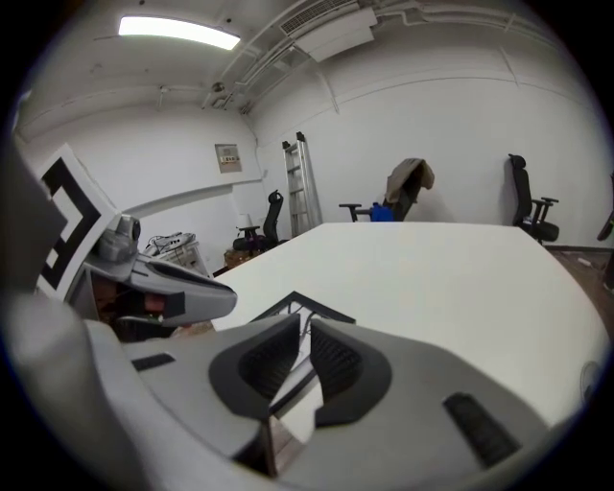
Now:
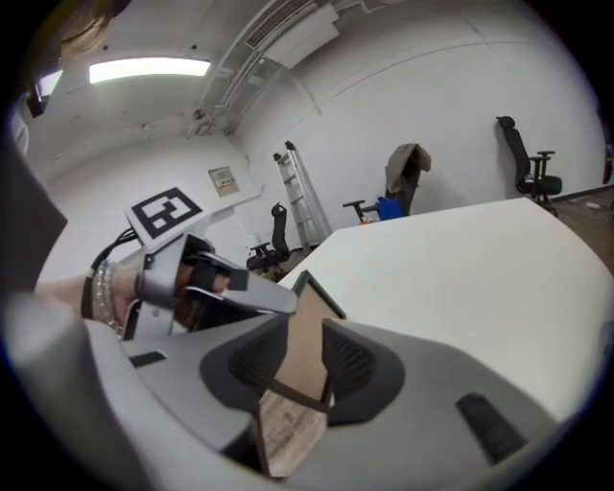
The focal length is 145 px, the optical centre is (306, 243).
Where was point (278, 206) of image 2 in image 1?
[276, 193]
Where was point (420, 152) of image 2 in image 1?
[425, 169]
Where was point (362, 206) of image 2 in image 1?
[357, 209]
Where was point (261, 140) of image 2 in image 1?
[274, 125]
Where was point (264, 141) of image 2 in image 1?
[276, 127]
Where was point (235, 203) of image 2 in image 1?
[235, 182]
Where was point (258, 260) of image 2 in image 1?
[245, 242]
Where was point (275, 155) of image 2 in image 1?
[284, 143]
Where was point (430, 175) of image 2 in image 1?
[430, 194]
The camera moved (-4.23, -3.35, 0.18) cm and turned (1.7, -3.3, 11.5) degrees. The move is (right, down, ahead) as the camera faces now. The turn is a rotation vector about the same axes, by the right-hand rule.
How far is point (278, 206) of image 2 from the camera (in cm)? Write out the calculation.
Same point in image 1: (276, 193)
Lens distortion: small
Without the rotation = (276, 193) rotated by (-1.7, 3.3, -11.5) degrees = (276, 204)
Disparity in x = 276 - 278 = -2 px, too small to triangulate
Estimated depth: about 200.2 cm
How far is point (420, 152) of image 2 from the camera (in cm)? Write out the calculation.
Same point in image 1: (425, 169)
Lens distortion: too large to triangulate
Estimated depth: about 88.6 cm
